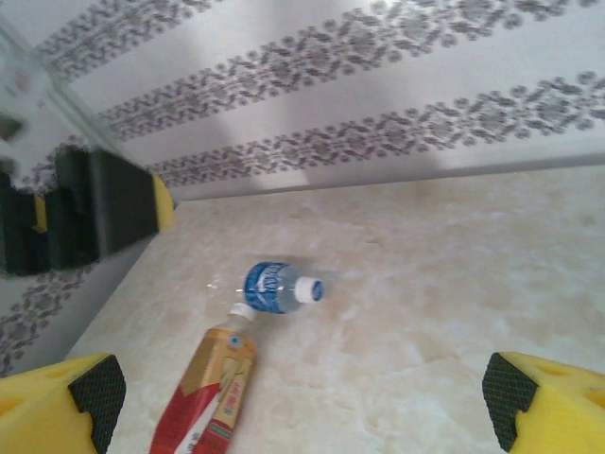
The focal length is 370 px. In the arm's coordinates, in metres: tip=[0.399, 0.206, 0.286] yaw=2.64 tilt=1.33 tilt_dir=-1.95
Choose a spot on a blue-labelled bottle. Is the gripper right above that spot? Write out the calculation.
Blue-labelled bottle: pixel (276, 288)
Where the gripper would land: below the image
Offset right in the image ~ -0.141 m
Offset up in the image ~ 0.241 m
Image right, in the arm's axes = (cos(yaw), sin(yaw)) = (cos(2.64), sin(2.64)) = (-0.877, 0.481)
Image up, in the arm's axes = (-sin(yaw), cos(yaw)) = (-0.481, -0.877)
Move = offset right * image right + offset up * image up = -0.141 * (-0.877, 0.481) + 0.241 * (-0.481, -0.877) = (0.008, -0.279) m
Goal = tip + move = (0.399, 0.206) + (0.008, -0.279) = (0.407, -0.073) m
Length of the move = sqrt(0.008**2 + (-0.279)**2) = 0.279 m
Lined up (within 0.02 m)? 0.279 >= 0.02, so no
